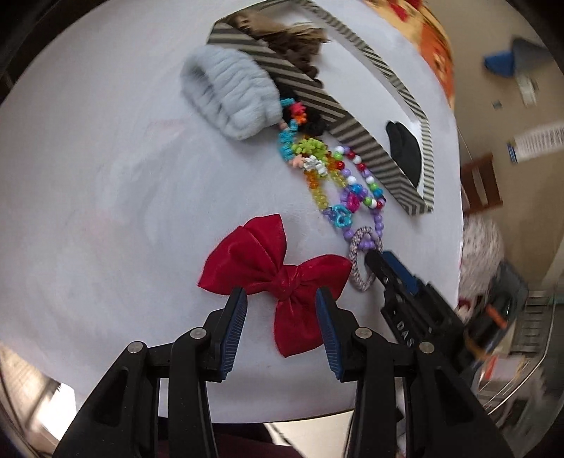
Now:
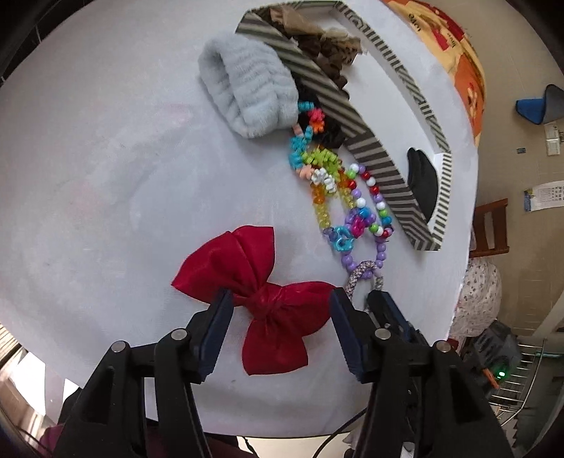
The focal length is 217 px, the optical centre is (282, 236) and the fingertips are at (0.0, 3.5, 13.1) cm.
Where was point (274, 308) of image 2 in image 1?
[295, 287]
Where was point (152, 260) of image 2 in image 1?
[176, 267]
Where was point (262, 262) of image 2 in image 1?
[276, 248]
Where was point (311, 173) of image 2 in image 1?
[302, 161]
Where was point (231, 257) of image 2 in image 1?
[248, 248]
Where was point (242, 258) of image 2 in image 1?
[258, 247]
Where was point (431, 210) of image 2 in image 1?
[417, 176]
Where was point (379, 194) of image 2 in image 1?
[366, 169]
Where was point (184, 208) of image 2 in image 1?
[195, 213]
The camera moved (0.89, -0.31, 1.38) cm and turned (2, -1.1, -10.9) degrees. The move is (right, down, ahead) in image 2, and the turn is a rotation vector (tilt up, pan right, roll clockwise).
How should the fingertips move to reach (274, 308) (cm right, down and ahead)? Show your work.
Match in image 1: (295, 287)
Lens distortion: small
With the camera's turn undone = (295, 287) rotated by (-2, 1.1, 10.9) degrees = (289, 297)
Disparity in x = 289 - 274 = 15 px
Pixels from centre = 289 - 282 = 7 px
Depth = (focal length × move right - pixels from centre × move ahead) / disparity = (217 × 0.89 - 7 × 1.38) / 15 = (193.13 - 9.66) / 15 = 183.47 / 15 = 12.2 cm
Right of the camera ≈ -0.5 cm
Down from the camera ≈ 4.2 cm
Offset = (right, down, depth) - fingertips = (-0.5, 4.2, 12.2) - (0.0, 3.5, 13.1) = (-0.5, 0.7, -0.9) cm
If I closed now, would that point be between the fingertips? yes
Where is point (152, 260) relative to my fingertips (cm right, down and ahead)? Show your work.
Match in image 1: (176, 267)
Lens distortion: too large to triangulate
Estimated depth ≈ 11.2 cm
Right of the camera ≈ -7.7 cm
Down from the camera ≈ 1.4 cm
Offset = (right, down, depth) - fingertips = (-7.7, 1.4, 11.2) - (0.0, 3.5, 13.1) = (-7.7, -2.1, -1.9) cm
If I closed now, would that point be between the fingertips? no
